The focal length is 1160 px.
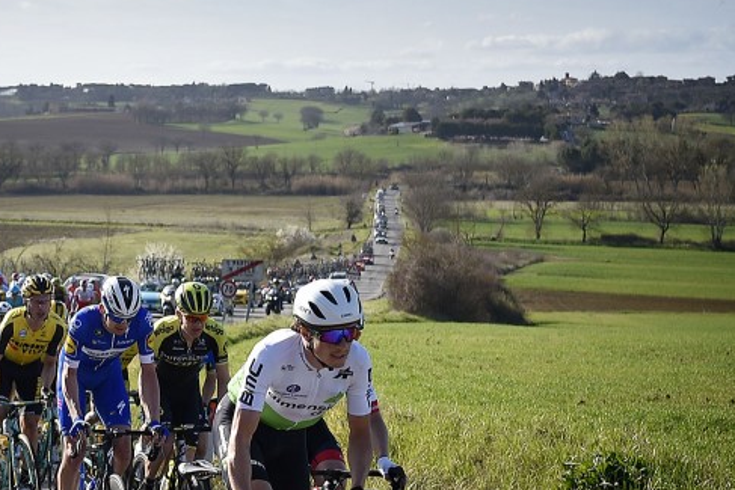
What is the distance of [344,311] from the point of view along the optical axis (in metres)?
5.80

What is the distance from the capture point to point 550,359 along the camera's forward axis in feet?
111

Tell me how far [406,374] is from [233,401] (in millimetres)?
20687

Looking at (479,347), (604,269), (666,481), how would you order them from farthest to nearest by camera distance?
1. (604,269)
2. (479,347)
3. (666,481)

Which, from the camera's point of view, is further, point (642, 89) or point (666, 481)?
point (642, 89)

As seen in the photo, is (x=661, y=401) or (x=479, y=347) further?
(x=479, y=347)

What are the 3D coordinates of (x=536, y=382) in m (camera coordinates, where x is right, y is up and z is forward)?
(3.76, -3.11, 26.69)

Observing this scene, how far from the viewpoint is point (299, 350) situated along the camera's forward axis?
620 centimetres

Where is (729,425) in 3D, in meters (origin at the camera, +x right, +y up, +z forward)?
(5.62, -2.86, 18.92)

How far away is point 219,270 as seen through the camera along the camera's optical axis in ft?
239

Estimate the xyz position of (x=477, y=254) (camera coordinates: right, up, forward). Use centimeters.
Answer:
(614, -57, 6738)

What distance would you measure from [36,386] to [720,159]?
44.5 metres

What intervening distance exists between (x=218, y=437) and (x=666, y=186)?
56129 millimetres

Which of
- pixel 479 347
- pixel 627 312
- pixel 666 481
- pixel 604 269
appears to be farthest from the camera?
pixel 604 269

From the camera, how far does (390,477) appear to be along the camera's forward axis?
18.8ft

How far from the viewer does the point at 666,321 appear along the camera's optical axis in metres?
49.9

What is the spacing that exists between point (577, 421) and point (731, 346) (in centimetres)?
2122

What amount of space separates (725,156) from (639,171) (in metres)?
11.3

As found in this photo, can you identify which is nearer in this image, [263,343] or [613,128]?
[263,343]

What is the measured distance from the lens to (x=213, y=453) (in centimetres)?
883

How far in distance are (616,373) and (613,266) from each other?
38.2 meters

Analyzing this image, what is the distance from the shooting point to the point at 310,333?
598cm

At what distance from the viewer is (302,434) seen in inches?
269
